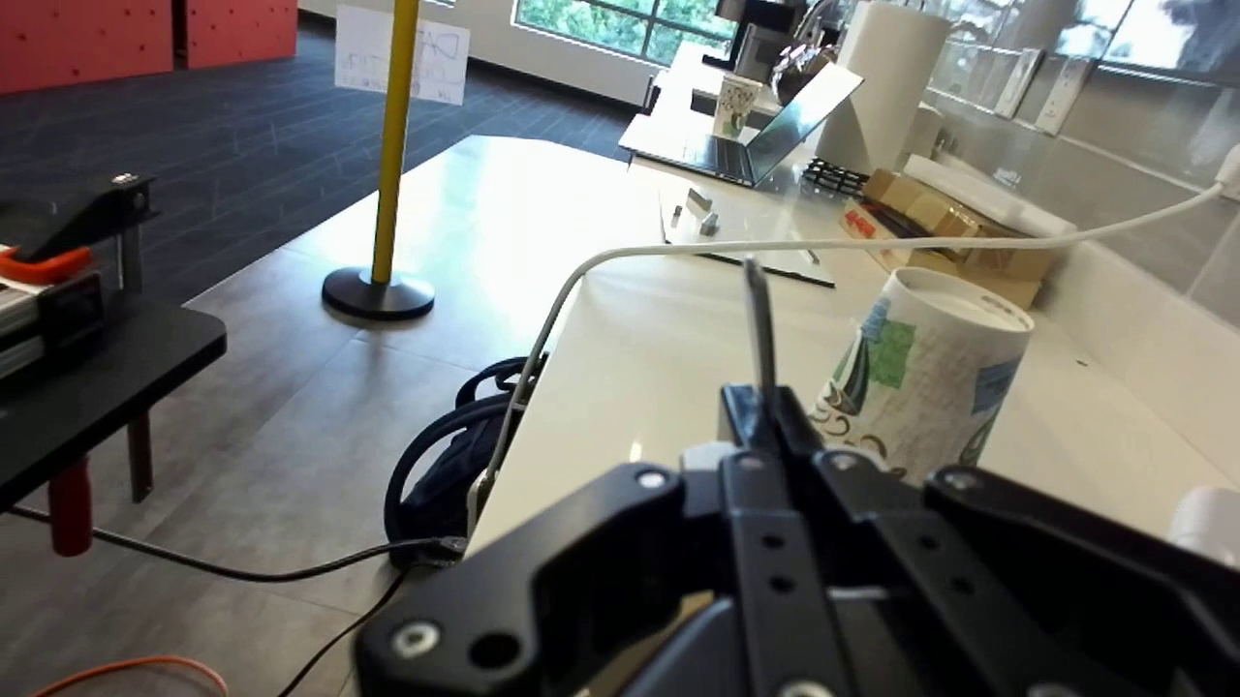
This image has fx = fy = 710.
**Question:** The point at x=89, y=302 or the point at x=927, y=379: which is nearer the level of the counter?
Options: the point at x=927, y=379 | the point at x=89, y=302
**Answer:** the point at x=89, y=302

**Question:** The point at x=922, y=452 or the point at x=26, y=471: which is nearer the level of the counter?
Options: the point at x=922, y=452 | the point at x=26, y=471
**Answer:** the point at x=26, y=471

